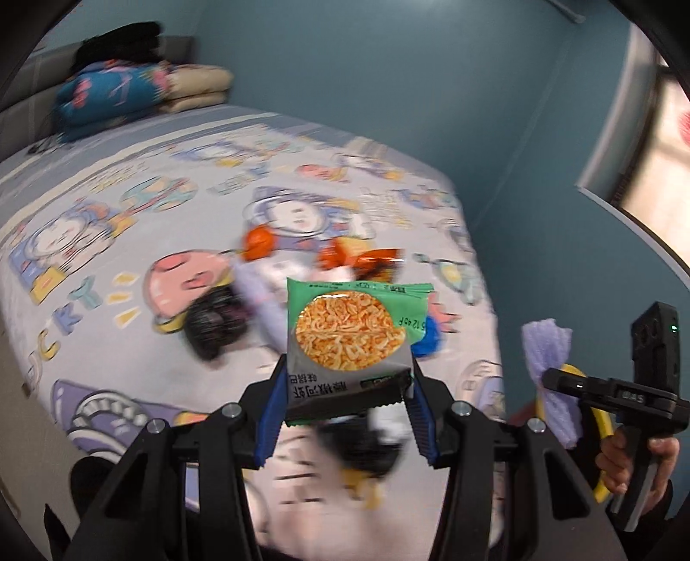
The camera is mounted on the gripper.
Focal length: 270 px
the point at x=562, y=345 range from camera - 18 centimetres.
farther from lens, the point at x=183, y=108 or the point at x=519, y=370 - The point at x=183, y=108.
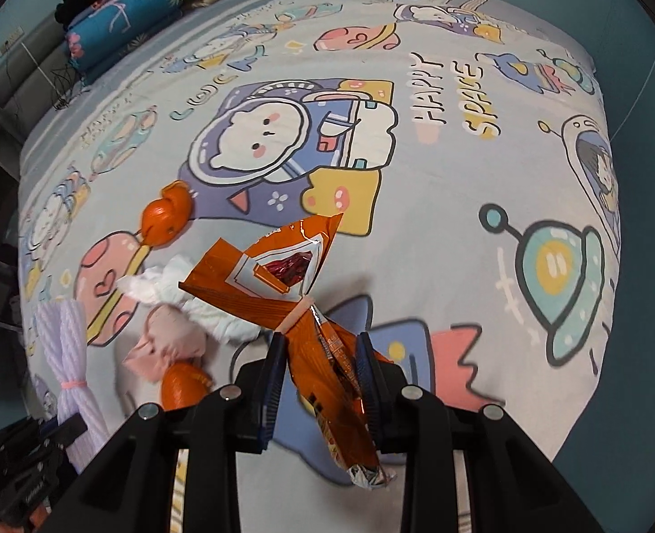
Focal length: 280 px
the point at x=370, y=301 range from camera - 21 centimetres.
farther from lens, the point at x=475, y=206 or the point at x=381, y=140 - The point at x=381, y=140.
